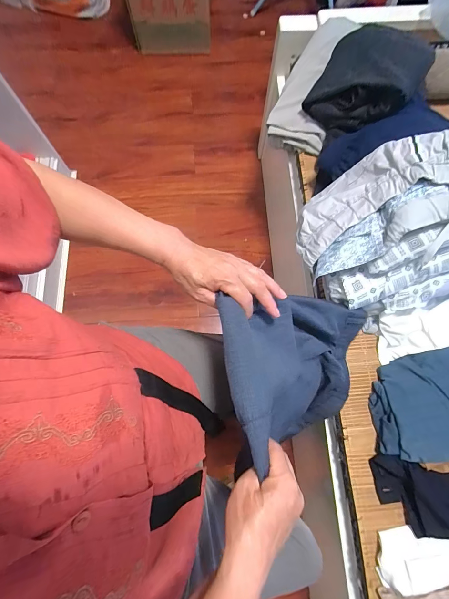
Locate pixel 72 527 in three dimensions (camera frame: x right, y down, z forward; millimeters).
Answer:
(-102, 152, 200)

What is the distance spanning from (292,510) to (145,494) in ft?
0.481

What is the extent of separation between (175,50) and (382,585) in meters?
1.855

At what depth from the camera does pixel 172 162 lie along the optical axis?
3.862 ft

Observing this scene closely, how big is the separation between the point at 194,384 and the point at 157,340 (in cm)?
9.1

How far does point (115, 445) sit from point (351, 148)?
0.669m

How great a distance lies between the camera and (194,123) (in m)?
1.220

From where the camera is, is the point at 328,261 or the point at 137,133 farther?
the point at 137,133

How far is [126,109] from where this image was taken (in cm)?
129.0

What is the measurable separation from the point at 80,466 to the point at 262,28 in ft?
6.223

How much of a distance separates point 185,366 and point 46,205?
282mm

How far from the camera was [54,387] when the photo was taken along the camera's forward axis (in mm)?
218

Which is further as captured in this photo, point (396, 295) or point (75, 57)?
point (75, 57)

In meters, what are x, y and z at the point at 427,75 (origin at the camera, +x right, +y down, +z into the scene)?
(0.475, -0.525, 0.702)

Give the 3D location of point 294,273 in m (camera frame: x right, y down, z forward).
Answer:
(0.257, -0.097, 1.097)

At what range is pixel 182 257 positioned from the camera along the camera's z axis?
37.4cm

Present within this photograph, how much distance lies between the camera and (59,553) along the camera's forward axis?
0.628 feet

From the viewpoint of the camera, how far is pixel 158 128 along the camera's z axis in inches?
48.24

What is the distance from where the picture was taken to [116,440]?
0.245m

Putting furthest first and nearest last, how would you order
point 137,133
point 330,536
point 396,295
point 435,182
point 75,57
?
point 75,57
point 137,133
point 330,536
point 396,295
point 435,182

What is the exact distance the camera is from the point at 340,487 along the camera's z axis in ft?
1.977

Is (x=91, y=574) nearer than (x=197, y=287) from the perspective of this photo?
Yes

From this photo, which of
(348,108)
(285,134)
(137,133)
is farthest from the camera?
(137,133)
